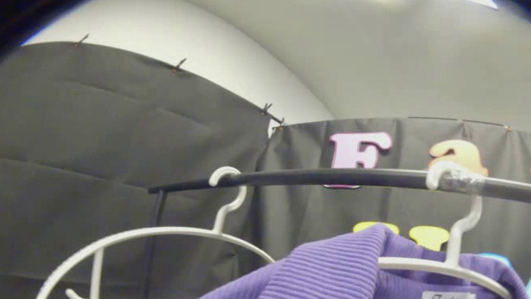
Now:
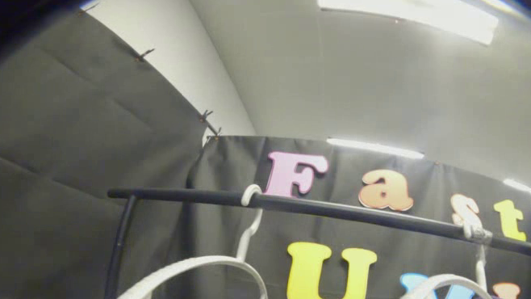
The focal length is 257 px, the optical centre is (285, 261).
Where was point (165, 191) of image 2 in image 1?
[187, 185]
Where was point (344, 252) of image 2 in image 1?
[412, 231]
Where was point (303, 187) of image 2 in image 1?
[368, 166]
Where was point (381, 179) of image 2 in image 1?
[450, 151]
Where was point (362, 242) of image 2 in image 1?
[433, 219]
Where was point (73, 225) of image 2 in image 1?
[146, 219]
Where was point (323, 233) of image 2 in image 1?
[391, 211]
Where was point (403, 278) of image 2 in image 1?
hidden
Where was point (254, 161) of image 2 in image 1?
[318, 145]
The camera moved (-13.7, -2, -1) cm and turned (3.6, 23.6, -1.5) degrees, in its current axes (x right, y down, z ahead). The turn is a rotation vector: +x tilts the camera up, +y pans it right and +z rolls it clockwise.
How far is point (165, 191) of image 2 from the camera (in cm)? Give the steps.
In image 1: (187, 185)
Lens distortion: too large to triangulate
Estimated depth: about 30.3 cm
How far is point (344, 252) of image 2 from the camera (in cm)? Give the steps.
In image 1: (412, 231)
Lens distortion: too large to triangulate
Estimated depth: about 90.2 cm
